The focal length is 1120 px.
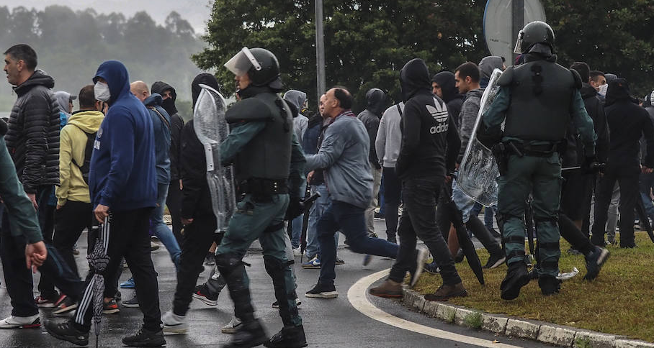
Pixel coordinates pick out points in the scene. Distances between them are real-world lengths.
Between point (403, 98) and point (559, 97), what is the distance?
1458 mm

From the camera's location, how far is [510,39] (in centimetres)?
1104

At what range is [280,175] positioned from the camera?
717 centimetres

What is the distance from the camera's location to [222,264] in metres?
7.17

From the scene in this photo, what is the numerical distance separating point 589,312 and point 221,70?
34704mm

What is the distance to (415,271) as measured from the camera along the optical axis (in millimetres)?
9618

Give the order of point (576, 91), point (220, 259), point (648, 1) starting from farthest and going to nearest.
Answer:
point (648, 1) → point (576, 91) → point (220, 259)

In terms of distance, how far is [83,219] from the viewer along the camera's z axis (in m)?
8.76

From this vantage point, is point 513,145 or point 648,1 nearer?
point 513,145

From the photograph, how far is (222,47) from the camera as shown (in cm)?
4241

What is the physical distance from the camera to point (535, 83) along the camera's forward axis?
328 inches

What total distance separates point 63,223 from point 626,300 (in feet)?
14.2

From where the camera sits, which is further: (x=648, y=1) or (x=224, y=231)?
(x=648, y=1)

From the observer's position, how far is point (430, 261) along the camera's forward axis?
11.7 m

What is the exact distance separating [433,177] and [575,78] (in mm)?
1430

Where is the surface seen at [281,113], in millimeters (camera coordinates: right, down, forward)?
(-290, -392, 7206)

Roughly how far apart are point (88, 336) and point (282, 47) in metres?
32.3

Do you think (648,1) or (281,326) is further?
(648,1)

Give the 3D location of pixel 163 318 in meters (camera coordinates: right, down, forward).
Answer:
(-1.21, 1.07, 8.22)

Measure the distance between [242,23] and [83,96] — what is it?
32945 millimetres

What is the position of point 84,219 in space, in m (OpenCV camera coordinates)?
(-1.91, 0.36, 8.76)

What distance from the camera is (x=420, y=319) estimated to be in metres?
8.58

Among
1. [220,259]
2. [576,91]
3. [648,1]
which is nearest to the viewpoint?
[220,259]
